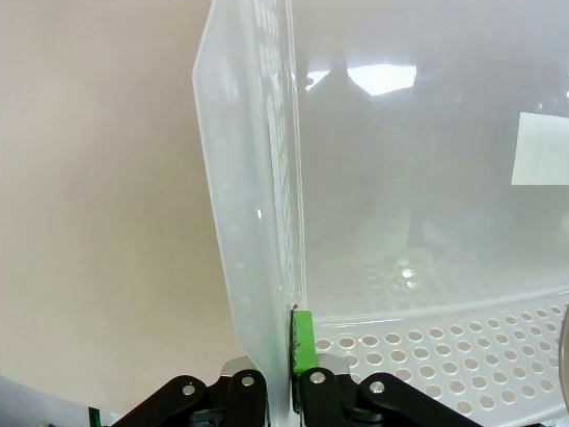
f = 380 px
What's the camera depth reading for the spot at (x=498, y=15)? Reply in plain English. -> The depth is 142 millimetres.
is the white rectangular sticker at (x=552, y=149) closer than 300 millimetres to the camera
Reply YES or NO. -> YES
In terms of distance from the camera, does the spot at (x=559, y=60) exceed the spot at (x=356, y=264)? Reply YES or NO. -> NO
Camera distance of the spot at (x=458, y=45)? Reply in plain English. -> It's about 153 millimetres away.
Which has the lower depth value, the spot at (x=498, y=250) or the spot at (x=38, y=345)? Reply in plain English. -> The spot at (x=498, y=250), by the look of it.
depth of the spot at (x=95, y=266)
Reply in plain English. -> About 241 millimetres from the camera.
